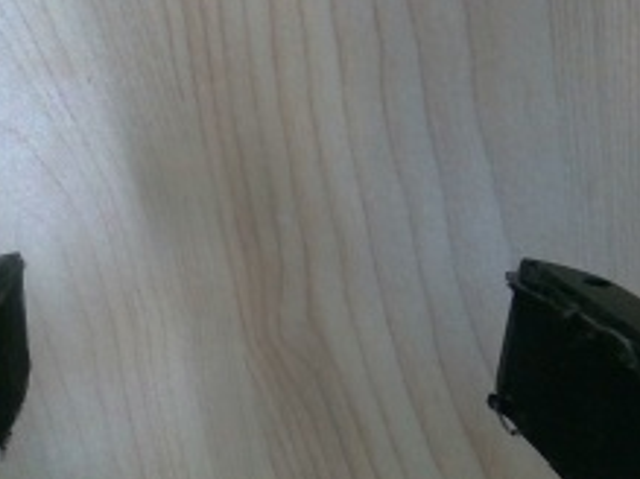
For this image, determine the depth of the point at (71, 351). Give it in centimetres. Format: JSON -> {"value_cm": 16}
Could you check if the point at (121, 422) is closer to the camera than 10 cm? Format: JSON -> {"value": false}
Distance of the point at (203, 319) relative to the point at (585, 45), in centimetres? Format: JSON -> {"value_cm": 11}
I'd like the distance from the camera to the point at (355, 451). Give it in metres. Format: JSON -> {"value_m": 0.18}
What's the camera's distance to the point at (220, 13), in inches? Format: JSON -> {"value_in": 6}
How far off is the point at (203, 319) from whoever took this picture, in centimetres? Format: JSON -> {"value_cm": 16}
